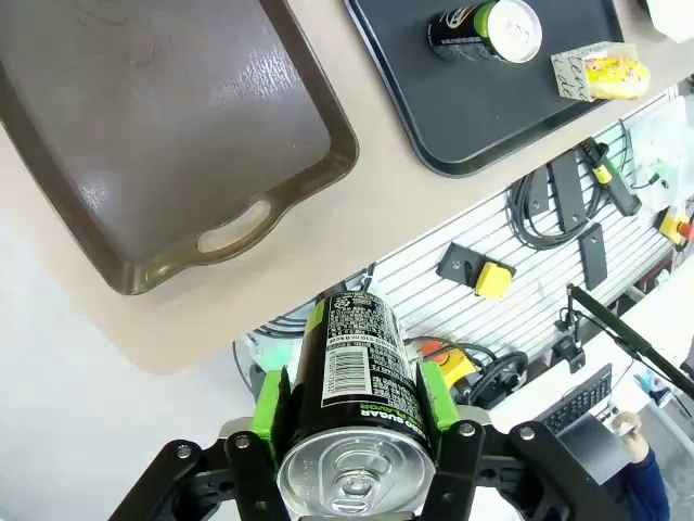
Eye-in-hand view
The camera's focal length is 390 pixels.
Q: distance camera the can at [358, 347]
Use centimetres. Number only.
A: 15
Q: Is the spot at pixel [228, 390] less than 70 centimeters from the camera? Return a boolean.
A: false
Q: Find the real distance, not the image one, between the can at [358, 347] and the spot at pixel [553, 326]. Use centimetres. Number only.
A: 79
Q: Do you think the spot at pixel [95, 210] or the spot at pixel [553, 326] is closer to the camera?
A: spot at pixel [95, 210]
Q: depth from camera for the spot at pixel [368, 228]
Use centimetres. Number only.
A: 42
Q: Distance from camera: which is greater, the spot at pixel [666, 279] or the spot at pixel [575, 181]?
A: spot at pixel [666, 279]
